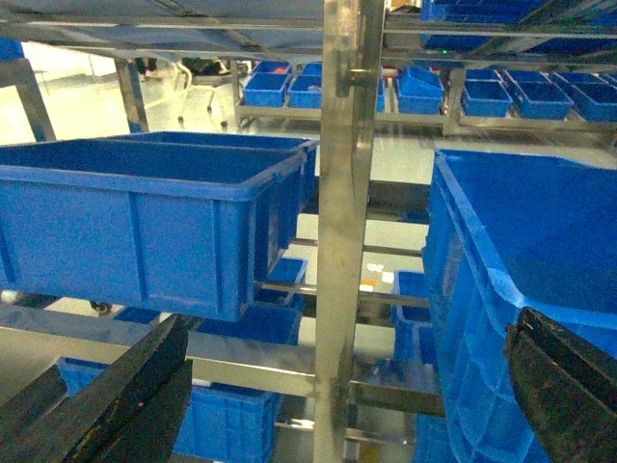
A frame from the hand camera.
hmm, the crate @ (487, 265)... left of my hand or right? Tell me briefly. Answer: Compared with the jaws, the crate @ (487, 265) is off to the right.
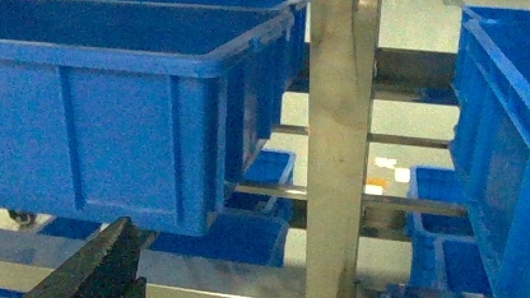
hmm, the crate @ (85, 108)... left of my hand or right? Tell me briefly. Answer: Compared with the jaws, the crate @ (85, 108) is off to the left.
